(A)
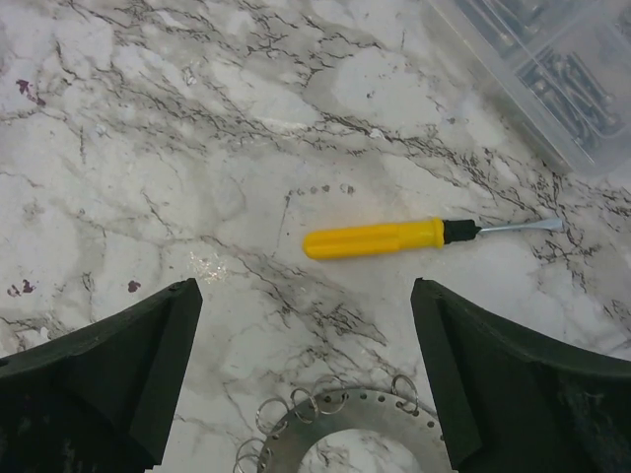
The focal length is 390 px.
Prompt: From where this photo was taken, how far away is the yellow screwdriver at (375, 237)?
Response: It's 22.3 cm away.

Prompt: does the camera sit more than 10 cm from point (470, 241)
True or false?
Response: true

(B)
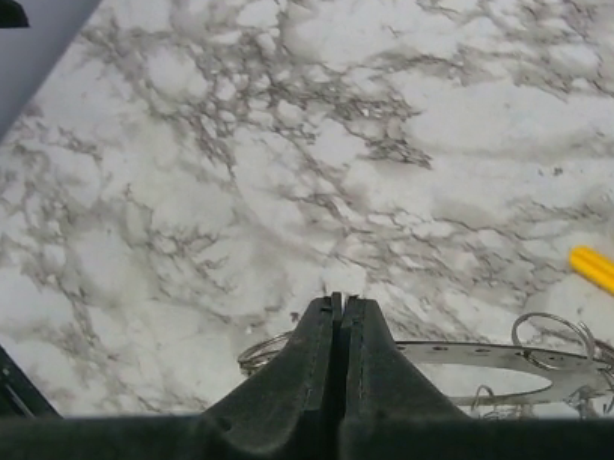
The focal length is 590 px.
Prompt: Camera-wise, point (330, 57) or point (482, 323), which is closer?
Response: Point (482, 323) is closer to the camera.

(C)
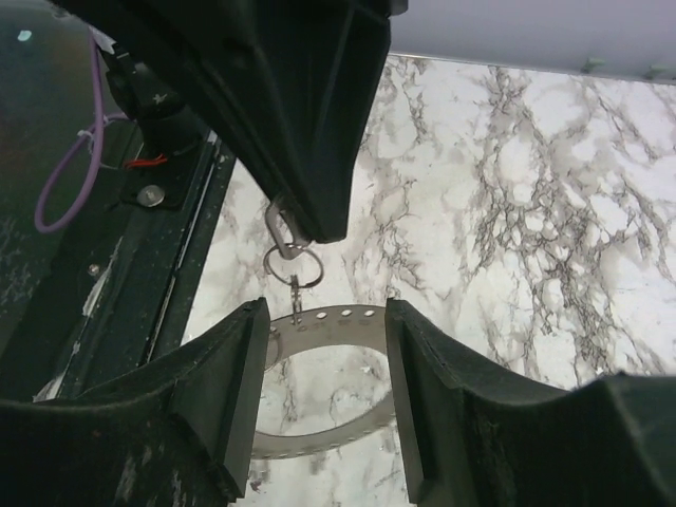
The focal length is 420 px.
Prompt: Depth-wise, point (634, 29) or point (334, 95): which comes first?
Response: point (334, 95)

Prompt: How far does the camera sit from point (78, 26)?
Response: I'd say 62.5 cm.

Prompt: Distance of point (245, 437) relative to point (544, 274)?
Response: About 41.1 cm.

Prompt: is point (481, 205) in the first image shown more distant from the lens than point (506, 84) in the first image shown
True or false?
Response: true

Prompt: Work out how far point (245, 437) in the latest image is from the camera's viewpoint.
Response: 11.5 cm or so.

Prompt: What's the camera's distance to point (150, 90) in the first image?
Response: Depth: 24.6 cm.

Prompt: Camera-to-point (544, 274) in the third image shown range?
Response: Point (544, 274) in the third image shown sits about 44.3 cm away.

